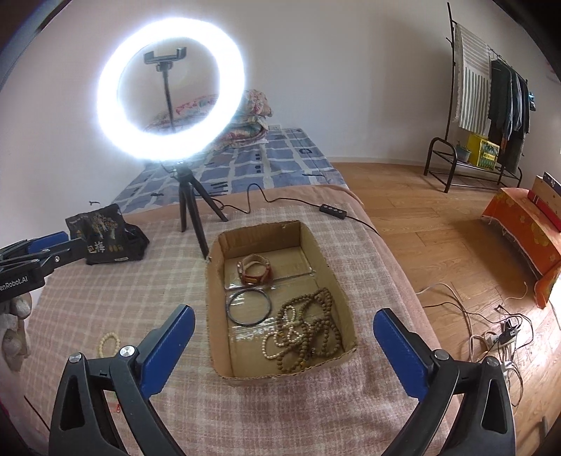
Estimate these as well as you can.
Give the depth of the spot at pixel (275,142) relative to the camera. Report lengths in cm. 114.3 cm
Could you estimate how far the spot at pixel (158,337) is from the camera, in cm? 7.4 cm
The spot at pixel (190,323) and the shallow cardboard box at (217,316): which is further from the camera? the shallow cardboard box at (217,316)
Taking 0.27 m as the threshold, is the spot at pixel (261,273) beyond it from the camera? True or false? true
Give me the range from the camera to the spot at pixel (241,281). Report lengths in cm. 36.0 cm
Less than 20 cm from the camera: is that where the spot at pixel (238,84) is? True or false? false
